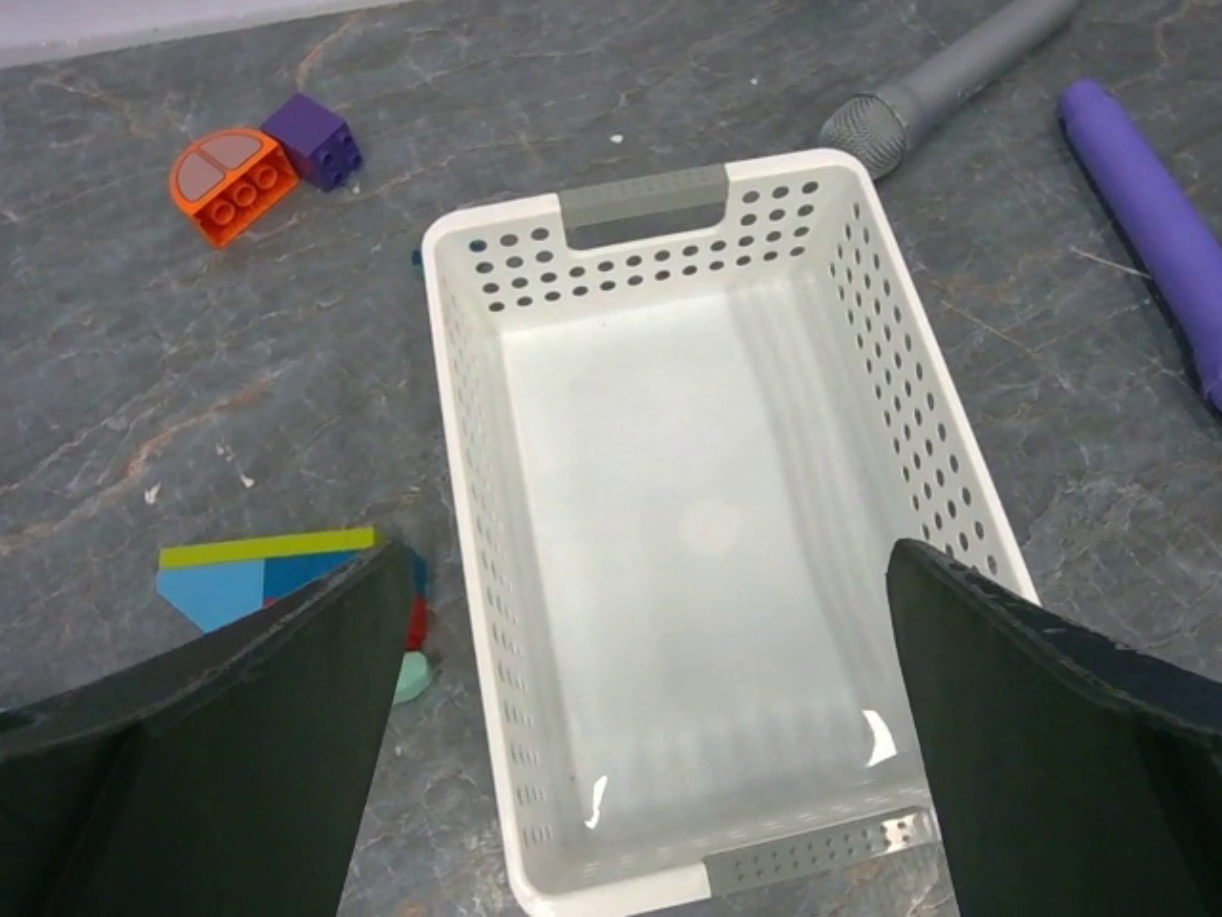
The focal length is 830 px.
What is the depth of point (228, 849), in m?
0.09
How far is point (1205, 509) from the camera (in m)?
0.41
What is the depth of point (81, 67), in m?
0.52
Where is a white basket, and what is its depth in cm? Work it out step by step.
Position in the image: (449, 383)
Edge pixels: (464, 574), (995, 488)
Size in the image = √((995 - 464)² + (574 - 488)²) = 538 px
True size ≈ 20.9 cm
Distance = focal length · true size / size in the image = 830 · 20.9 / 538 = 32.2 cm
